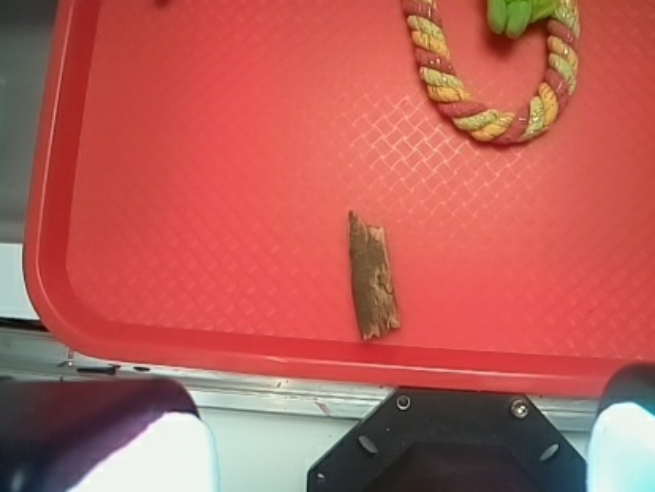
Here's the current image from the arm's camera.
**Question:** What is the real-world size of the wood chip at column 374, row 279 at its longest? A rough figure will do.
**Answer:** About 6 cm.

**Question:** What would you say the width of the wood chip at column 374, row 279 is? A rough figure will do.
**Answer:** About 2 cm.

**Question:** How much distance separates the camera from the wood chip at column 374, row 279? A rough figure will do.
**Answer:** About 27 cm.

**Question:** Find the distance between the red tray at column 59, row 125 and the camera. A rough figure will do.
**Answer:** About 29 cm.

